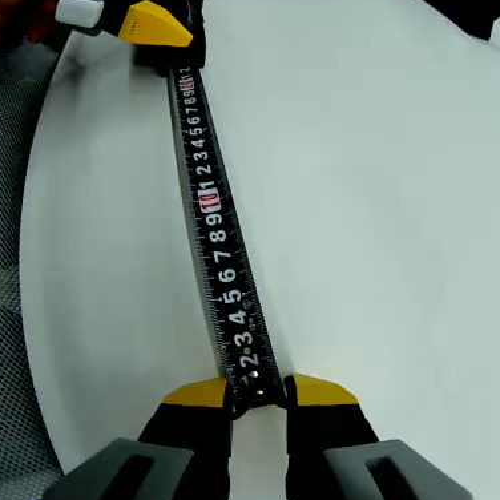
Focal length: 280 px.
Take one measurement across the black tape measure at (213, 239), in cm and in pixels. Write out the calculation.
True span ≈ 2.3 cm
Edge pixels: (193, 245), (241, 233)
Span in pixels = √((241 - 193)² + (245 - 233)²) = 49 px
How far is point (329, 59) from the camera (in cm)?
19.6
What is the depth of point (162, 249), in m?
0.148
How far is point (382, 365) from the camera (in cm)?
12.9
